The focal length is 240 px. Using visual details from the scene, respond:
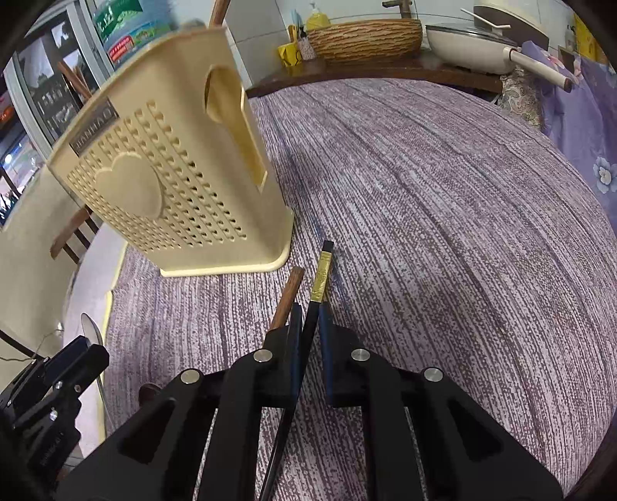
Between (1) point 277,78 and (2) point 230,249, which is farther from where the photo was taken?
(1) point 277,78

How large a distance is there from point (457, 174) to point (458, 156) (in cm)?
3.2

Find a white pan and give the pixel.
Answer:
(471, 50)

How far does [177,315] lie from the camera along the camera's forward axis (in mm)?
165

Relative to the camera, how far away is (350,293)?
14.3 cm

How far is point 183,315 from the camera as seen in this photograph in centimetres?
16.5

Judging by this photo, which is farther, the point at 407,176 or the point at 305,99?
the point at 305,99

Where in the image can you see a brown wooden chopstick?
(287, 297)

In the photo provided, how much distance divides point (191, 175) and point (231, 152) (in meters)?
0.022

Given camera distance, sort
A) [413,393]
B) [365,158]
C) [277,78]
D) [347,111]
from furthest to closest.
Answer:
[277,78] > [347,111] > [365,158] > [413,393]

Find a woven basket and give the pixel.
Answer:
(364, 39)

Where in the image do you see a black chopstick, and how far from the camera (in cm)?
(322, 276), 14.2 cm

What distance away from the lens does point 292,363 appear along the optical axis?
0.256 ft

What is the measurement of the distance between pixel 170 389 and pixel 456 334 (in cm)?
13.8

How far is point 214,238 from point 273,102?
0.404 meters

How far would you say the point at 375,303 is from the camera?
135mm

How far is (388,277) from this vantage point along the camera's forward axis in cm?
14.2

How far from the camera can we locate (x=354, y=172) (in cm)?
20.9

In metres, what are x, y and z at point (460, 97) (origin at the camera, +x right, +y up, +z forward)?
(0.257, 0.257, 0.279)

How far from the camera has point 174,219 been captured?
0.129 meters

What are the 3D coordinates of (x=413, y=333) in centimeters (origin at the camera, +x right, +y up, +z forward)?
(5.9, -4.7, 11.7)
